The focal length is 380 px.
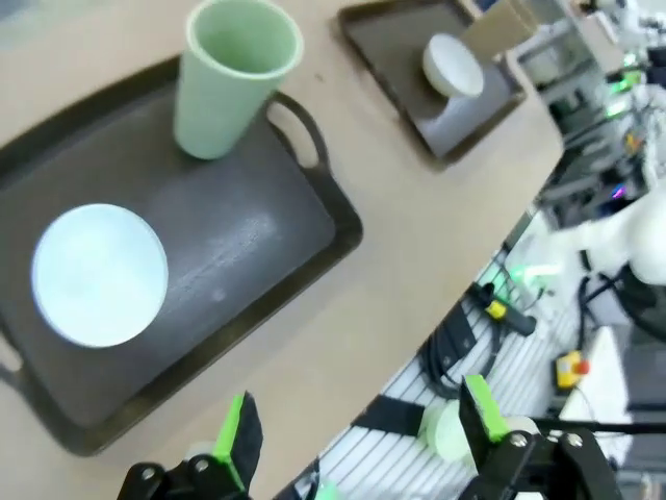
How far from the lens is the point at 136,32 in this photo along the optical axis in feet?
1.17

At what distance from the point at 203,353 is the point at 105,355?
93 mm

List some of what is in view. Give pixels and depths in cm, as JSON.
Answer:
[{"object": "blue bowl", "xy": [98, 274], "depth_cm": 25.7}]

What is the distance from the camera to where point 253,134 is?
0.42 meters

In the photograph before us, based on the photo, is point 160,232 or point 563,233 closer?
point 160,232

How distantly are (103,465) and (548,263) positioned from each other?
96.9cm

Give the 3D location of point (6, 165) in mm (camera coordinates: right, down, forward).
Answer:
(-302, -88, 257)

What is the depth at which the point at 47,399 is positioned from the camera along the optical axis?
25.0 centimetres

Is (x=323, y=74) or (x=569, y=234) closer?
(x=323, y=74)

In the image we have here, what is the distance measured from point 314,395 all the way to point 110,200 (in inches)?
11.94

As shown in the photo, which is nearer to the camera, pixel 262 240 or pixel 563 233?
pixel 262 240

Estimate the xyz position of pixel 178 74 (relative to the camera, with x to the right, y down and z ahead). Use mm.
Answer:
(-169, -209, 374)

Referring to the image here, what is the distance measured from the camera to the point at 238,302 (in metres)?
0.38

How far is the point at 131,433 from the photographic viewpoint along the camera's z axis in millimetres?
290

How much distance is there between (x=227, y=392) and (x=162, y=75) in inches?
13.71

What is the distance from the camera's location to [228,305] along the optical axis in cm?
37.0

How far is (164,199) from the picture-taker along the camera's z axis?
1.151 feet

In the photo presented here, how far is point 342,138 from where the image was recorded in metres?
0.49
